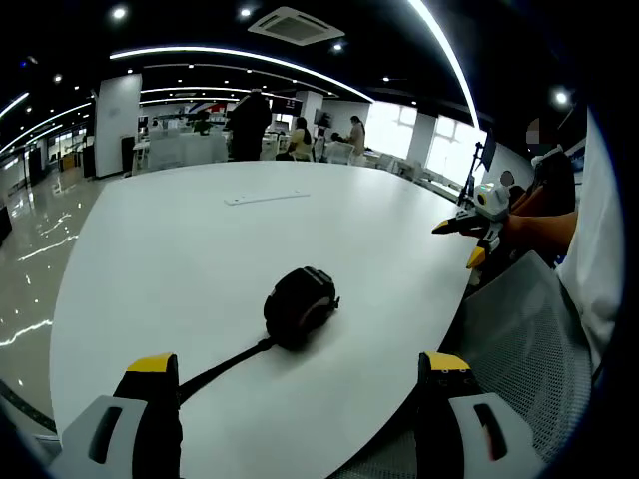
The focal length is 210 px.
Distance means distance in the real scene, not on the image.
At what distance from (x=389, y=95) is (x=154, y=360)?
6954 millimetres

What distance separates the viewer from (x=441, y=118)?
389.8 centimetres

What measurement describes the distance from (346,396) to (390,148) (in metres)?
6.390

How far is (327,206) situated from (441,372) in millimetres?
630

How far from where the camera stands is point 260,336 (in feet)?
0.794

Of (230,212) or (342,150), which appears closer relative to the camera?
(230,212)

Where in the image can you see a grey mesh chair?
(509,340)

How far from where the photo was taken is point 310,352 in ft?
0.774

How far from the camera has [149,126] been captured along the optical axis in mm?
3538

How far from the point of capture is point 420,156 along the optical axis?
4.620 m

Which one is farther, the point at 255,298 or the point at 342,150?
the point at 342,150

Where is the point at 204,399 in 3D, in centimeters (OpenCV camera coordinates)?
(-10.7, 15.0, 15.7)

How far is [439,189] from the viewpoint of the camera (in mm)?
2766

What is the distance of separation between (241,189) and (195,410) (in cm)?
65.7

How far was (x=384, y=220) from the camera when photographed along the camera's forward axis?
67.1 cm

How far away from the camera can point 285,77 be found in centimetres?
449.1

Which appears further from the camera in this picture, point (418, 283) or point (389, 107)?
point (389, 107)

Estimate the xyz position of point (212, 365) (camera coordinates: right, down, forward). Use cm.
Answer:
(-10.7, 12.6, 19.3)
